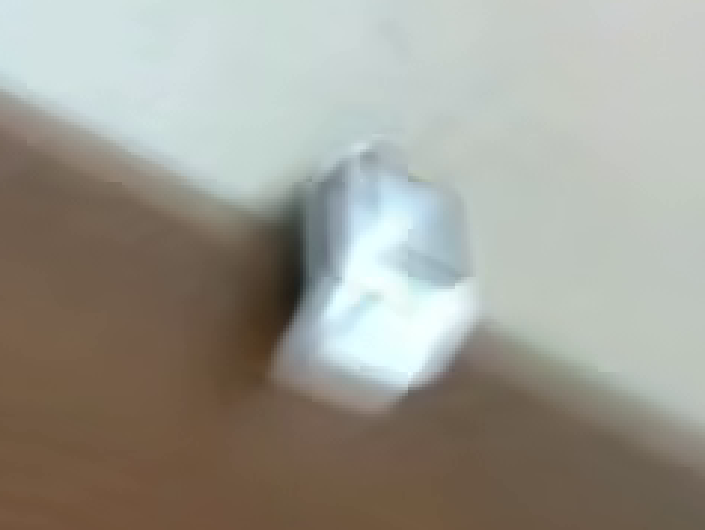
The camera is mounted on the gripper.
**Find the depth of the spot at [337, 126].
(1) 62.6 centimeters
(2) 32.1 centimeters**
1

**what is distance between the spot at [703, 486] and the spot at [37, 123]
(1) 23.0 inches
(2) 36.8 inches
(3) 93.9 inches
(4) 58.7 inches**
1

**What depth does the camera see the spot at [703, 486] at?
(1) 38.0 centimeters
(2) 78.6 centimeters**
2

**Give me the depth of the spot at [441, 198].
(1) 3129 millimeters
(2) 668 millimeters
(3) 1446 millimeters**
2

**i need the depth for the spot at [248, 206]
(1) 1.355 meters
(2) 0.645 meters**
2

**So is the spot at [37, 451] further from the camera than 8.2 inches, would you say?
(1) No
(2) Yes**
2

